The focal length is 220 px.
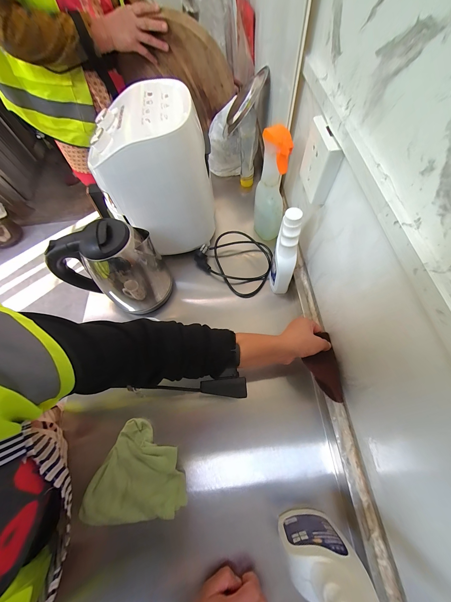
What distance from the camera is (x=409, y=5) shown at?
7.15 inches

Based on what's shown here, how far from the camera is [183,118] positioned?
36.6 cm

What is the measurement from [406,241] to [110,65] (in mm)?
980

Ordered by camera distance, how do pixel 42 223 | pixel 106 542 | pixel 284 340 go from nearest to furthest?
pixel 284 340
pixel 106 542
pixel 42 223

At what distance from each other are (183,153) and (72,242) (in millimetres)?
262

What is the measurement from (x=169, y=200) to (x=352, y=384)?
524 mm

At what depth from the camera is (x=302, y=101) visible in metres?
0.416

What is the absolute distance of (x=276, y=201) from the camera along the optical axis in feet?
1.664

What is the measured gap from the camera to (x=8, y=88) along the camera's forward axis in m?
0.705

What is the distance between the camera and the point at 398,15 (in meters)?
0.195

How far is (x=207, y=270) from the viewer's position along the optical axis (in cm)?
57.9

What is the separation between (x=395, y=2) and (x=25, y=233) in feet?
8.288

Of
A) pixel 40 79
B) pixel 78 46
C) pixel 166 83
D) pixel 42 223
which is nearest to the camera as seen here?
pixel 166 83

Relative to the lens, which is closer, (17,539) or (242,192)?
(17,539)

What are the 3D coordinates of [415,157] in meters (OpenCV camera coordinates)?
(0.168, -0.127, 0.193)

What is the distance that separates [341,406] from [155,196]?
56.4cm

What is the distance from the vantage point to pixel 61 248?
0.392m

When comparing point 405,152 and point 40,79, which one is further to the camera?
point 40,79

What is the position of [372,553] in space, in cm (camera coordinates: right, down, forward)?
(20.5, 35.2, 30.3)

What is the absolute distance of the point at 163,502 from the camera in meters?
0.367

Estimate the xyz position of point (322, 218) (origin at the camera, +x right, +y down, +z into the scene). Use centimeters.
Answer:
(17.1, -14.5, 38.4)

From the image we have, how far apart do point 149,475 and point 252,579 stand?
20.9 centimetres

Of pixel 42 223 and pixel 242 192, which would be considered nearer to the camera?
pixel 242 192
